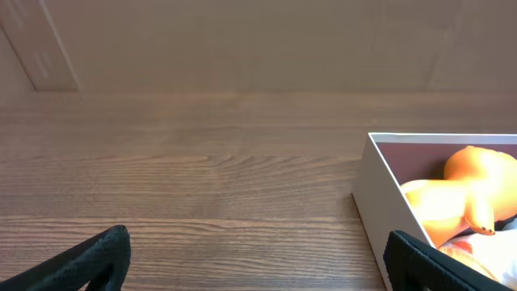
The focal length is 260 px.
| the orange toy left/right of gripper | right |
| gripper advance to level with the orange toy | 10.8 centimeters |
